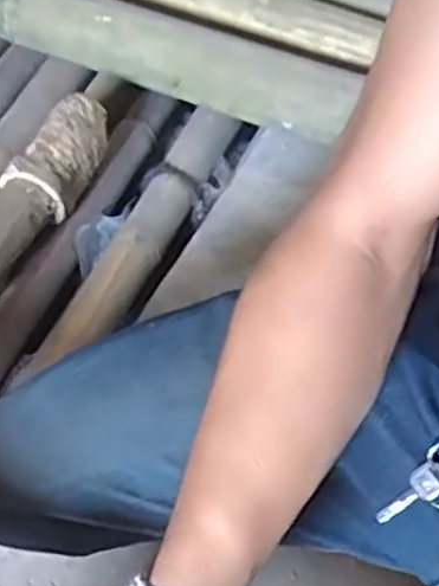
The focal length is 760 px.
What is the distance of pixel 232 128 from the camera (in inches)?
38.29

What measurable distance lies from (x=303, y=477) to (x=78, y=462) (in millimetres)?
213

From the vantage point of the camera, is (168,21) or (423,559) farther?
(168,21)

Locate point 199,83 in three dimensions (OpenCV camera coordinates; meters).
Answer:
(-0.025, -0.233, 0.894)

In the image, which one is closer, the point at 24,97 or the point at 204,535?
the point at 204,535

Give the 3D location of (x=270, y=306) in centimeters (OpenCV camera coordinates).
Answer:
(2.4, 0.7, 37.4)

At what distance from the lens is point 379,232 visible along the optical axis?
1.240 feet

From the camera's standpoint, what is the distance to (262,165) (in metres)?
0.924

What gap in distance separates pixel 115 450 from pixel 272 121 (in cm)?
50.2

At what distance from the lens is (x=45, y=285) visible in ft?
2.682

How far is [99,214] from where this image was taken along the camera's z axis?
2.887 ft

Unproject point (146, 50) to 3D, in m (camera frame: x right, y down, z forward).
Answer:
(-0.085, -0.270, 0.888)

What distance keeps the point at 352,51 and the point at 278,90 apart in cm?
11.7

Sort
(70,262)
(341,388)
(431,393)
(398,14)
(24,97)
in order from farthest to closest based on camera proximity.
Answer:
1. (24,97)
2. (70,262)
3. (431,393)
4. (341,388)
5. (398,14)

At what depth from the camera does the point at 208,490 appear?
35.6cm

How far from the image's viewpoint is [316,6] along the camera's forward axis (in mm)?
957

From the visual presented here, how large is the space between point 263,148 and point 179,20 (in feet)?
0.564

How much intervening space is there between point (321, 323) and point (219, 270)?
1.587ft

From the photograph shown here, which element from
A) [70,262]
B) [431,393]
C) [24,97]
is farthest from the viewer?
[24,97]

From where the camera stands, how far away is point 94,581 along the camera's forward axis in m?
0.648

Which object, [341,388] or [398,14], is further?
[341,388]

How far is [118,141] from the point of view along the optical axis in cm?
93.6

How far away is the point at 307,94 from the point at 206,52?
123mm
